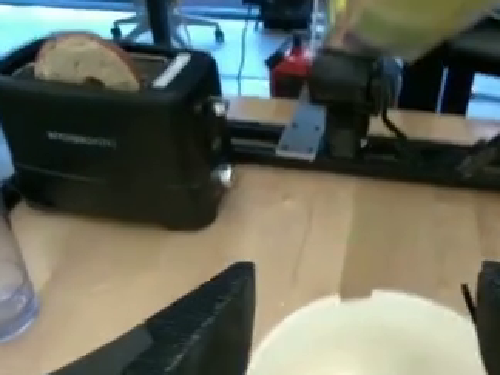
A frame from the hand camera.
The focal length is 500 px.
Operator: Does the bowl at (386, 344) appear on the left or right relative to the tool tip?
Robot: My answer: right.
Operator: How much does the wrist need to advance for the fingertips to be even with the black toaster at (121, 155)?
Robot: Approximately 37.5 cm.
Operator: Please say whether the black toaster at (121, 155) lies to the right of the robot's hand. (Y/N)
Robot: N.
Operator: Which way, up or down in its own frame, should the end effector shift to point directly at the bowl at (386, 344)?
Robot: It's down.
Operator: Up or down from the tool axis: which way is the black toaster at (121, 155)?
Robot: Shift down.
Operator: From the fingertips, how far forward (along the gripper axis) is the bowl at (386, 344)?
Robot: 21.3 cm more.
